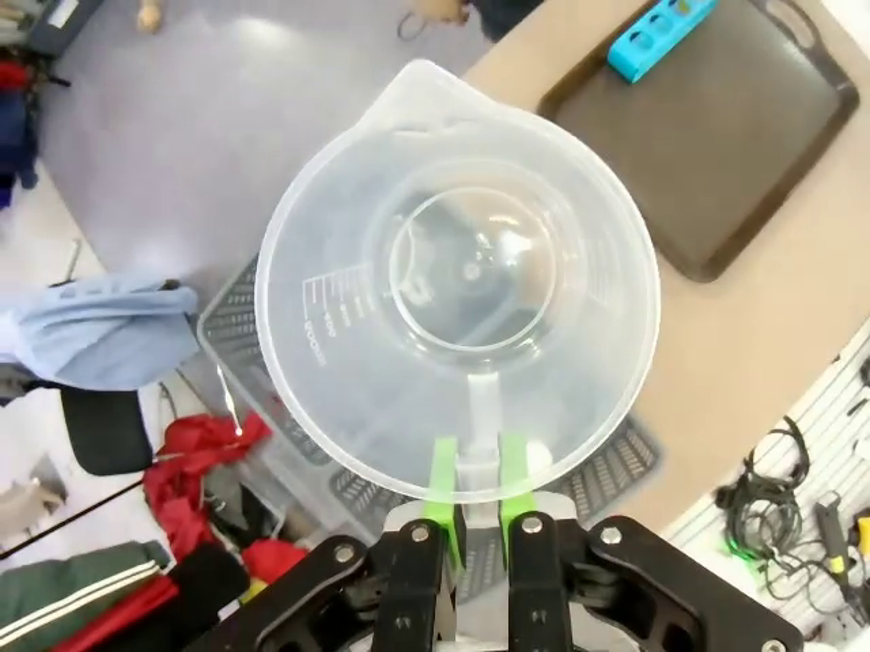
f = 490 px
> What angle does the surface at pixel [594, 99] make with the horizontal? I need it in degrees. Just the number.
1
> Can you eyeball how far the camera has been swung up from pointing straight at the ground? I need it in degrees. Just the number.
13
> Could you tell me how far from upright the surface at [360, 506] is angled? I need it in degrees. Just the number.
4
